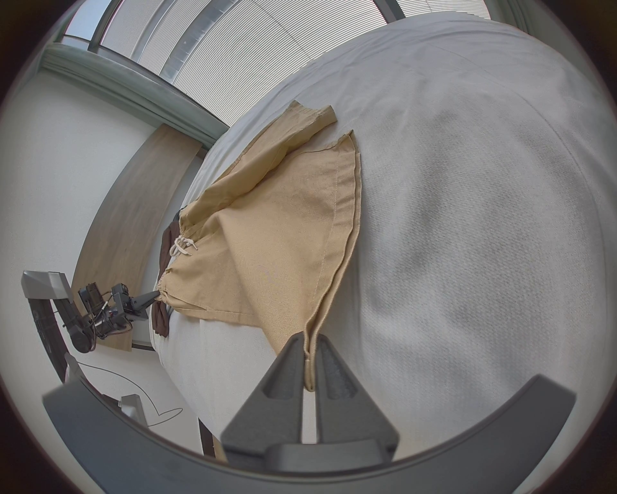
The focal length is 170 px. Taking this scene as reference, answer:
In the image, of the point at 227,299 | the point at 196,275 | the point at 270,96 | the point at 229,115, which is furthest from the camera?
the point at 229,115

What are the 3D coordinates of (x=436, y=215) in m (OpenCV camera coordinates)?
(0.088, -0.022, 0.096)

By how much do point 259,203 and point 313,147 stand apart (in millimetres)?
107

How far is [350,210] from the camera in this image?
0.135 metres

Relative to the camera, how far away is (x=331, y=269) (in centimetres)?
12.4

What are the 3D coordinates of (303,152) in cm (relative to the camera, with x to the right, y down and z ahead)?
(-0.7, -12.8, 20.6)

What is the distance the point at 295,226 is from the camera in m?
0.167

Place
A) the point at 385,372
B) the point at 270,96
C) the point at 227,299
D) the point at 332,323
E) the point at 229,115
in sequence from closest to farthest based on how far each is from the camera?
the point at 385,372 → the point at 332,323 → the point at 227,299 → the point at 270,96 → the point at 229,115

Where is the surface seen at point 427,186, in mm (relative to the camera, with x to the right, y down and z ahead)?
(90, -46, 105)

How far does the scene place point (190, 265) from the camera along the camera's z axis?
26.1cm

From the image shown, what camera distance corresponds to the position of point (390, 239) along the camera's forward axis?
0.114 meters

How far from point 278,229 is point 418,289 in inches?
5.61

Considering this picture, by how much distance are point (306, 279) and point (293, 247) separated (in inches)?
1.45

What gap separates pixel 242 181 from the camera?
24.3 centimetres

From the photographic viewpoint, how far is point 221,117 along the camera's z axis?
3.235 feet

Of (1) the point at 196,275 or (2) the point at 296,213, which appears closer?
(2) the point at 296,213

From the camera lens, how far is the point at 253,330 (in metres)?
0.172

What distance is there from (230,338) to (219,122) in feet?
4.636

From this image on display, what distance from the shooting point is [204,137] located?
102.7 cm

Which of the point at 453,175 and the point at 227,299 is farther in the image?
the point at 227,299

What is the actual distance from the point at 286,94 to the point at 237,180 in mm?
465

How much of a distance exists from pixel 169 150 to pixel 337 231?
4.728 ft
